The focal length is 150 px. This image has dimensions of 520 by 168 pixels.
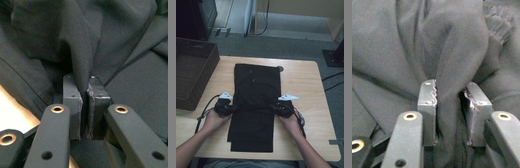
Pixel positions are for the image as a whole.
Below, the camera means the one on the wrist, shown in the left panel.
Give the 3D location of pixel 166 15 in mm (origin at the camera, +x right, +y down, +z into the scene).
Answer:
(107, -90, 214)

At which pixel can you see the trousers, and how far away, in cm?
(143,91), 16.9 cm

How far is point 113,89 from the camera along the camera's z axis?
0.153 meters

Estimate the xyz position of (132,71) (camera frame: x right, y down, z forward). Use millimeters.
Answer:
(53, -13, 175)

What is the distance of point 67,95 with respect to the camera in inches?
3.13

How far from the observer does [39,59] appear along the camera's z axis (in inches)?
4.82

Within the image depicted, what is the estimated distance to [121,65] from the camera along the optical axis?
0.165 m

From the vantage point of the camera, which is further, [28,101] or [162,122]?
[162,122]

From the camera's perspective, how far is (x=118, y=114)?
2.73 inches

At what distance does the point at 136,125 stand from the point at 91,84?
0.124 feet

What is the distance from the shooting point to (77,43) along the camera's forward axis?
0.087 meters

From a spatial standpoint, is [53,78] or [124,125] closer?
[124,125]

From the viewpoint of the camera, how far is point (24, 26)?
97mm

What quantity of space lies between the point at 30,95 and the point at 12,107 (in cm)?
3.9

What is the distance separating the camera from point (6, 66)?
11.2cm

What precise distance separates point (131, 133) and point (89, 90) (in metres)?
0.034

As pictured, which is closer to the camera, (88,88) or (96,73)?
(88,88)

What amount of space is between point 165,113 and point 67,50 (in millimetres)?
125
